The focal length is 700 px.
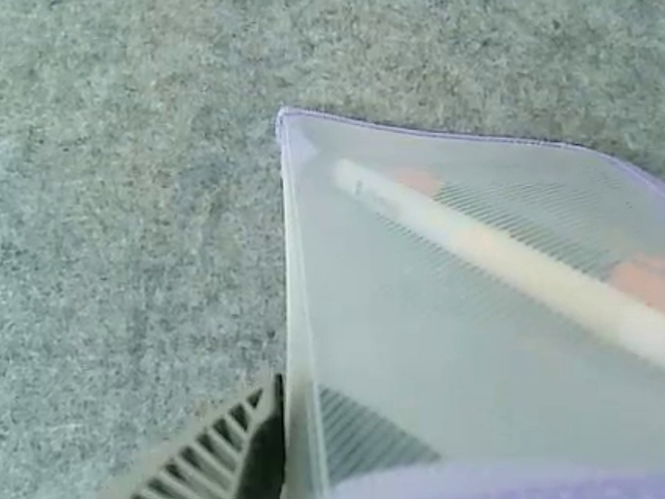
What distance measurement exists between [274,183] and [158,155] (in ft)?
0.15

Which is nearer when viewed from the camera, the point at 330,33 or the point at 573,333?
the point at 573,333

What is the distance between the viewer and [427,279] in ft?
0.74

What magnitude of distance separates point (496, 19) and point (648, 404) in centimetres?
16.2

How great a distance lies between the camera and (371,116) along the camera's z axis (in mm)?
279

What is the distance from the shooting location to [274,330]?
260 millimetres

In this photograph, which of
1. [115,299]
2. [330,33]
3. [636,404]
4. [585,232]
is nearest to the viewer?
[636,404]

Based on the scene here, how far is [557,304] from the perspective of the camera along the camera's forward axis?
0.738 feet

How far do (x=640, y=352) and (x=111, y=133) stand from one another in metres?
0.21

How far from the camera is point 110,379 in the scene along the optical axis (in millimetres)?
256

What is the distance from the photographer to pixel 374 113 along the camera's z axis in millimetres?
280

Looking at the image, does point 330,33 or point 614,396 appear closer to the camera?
point 614,396

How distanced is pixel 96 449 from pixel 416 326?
12.5 cm

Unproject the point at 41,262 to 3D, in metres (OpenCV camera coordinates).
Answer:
(-0.108, 0.005, 0.265)

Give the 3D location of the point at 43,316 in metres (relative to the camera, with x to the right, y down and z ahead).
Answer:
(-0.106, 0.025, 0.261)

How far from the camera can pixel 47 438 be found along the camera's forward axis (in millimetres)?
251

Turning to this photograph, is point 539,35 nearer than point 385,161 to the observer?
No

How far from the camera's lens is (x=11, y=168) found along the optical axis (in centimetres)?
27.3

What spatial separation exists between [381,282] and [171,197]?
0.09m

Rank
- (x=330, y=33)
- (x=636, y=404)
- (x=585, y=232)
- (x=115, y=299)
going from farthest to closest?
(x=330, y=33) > (x=115, y=299) > (x=585, y=232) > (x=636, y=404)

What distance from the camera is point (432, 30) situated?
28.8 centimetres

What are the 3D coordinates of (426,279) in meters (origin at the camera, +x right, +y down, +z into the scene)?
(0.030, 0.010, 0.226)

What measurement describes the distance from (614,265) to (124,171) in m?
0.18
